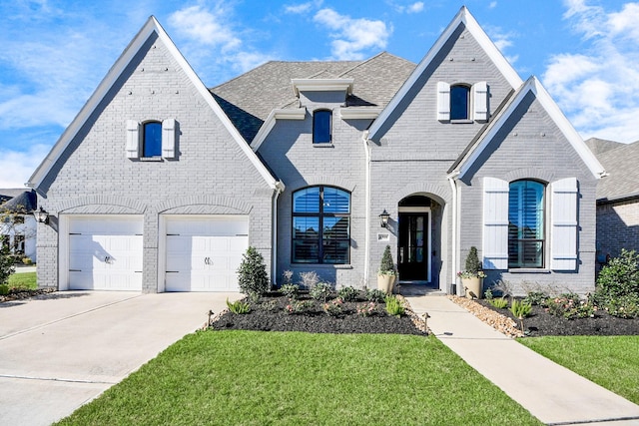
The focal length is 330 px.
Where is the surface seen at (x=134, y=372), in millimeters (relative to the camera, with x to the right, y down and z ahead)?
(-2543, 2193, 4480)

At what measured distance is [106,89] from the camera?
997 cm

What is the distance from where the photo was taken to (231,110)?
472 inches

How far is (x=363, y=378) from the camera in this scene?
4297 millimetres

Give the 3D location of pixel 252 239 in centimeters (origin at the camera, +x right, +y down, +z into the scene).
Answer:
(-203, 81, 982)

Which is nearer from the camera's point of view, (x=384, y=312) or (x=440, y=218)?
(x=384, y=312)

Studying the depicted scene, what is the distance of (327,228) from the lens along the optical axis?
10.5m

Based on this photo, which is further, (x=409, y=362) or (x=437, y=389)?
(x=409, y=362)

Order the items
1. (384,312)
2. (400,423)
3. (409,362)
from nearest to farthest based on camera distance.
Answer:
(400,423) < (409,362) < (384,312)

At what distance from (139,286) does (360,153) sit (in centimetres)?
812

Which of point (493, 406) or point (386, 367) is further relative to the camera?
point (386, 367)

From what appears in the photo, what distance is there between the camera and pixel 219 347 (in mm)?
5305

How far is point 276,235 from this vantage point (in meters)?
10.4

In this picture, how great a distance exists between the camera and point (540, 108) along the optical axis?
9.29m

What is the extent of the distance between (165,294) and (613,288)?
1222 cm

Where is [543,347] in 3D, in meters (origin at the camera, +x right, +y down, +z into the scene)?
(3.88, 2.33, 5.64)

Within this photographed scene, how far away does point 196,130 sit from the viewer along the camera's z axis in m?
9.92

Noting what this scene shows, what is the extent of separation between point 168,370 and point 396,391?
3063mm

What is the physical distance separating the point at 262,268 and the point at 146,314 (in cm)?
305

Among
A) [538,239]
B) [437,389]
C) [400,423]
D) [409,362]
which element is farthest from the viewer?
[538,239]

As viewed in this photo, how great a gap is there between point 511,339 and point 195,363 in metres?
5.54

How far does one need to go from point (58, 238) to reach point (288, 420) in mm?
10226

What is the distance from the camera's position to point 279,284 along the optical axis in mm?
10273
